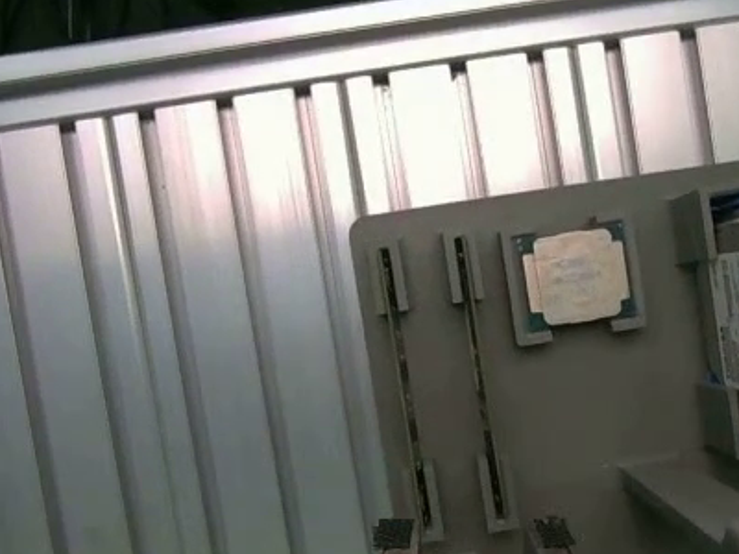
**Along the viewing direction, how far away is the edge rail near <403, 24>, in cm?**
Roughly 37.6 centimetres

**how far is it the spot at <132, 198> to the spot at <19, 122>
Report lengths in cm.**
Roughly 6.8 centimetres

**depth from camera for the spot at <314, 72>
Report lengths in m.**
Roughly 0.378 metres

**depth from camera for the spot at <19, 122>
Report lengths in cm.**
Roughly 38.6 centimetres

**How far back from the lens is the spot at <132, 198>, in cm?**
Roughly 38.2 centimetres

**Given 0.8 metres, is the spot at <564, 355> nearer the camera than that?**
Yep

